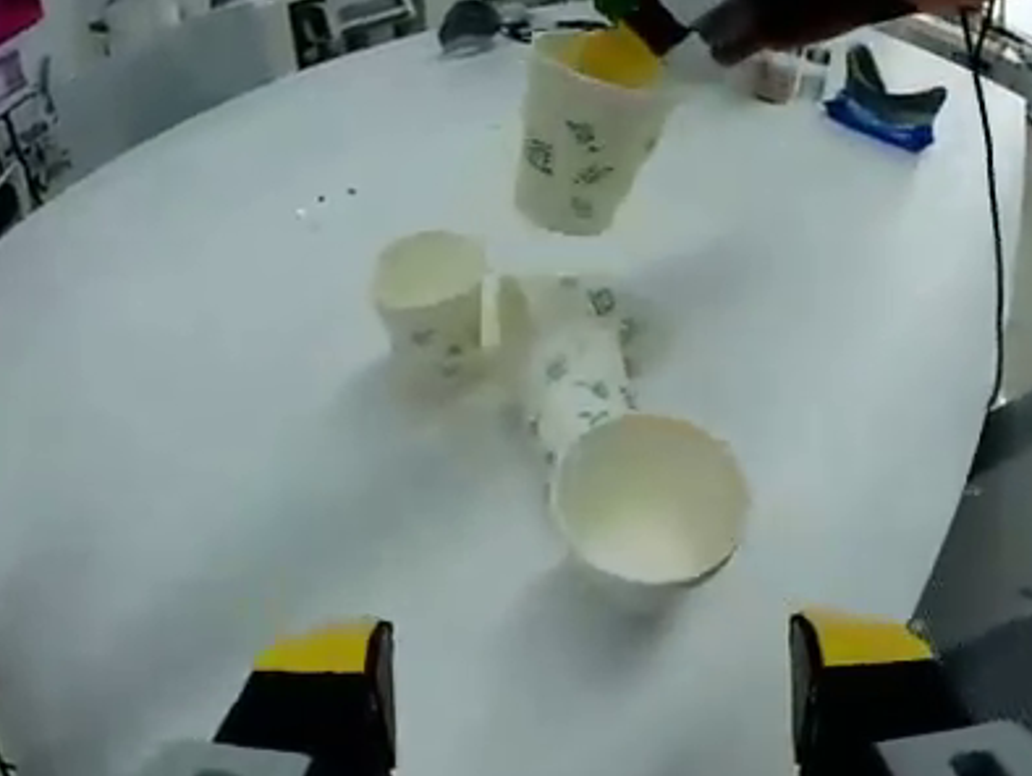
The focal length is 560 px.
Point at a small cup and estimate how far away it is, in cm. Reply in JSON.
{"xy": [430, 273], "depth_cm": 30.1}
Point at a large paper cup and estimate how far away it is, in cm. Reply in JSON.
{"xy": [588, 129], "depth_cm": 21.5}
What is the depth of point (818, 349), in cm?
38.4
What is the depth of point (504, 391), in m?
0.348
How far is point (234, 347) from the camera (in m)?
0.369
